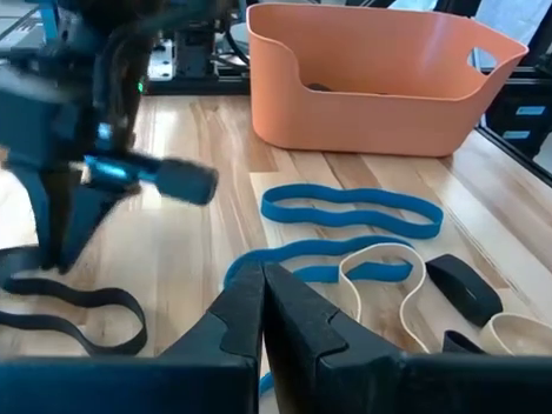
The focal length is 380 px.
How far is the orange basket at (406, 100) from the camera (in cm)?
38.6
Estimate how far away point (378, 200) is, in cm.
35.7
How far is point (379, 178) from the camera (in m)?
0.395
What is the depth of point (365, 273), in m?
0.282
